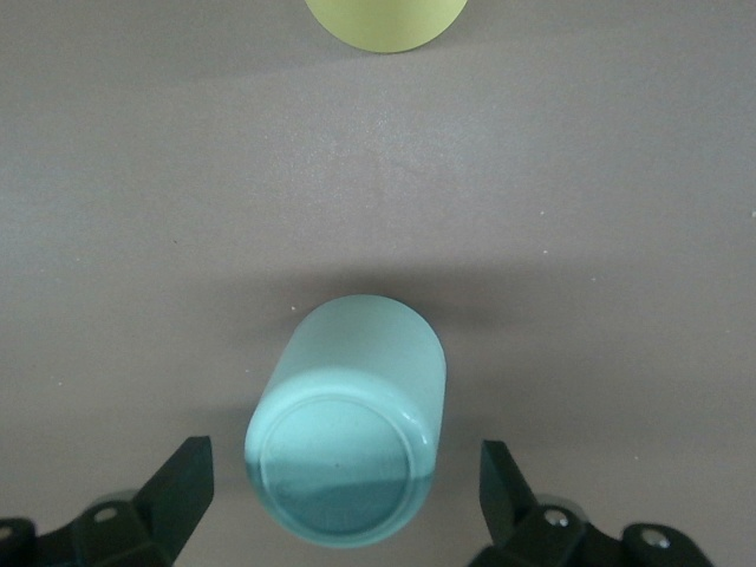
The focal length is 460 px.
Query: how far is the yellow cup @ (382, 26) away from the gripper tips
[1] 0.238 metres
[2] 0.159 metres
Result: [2]
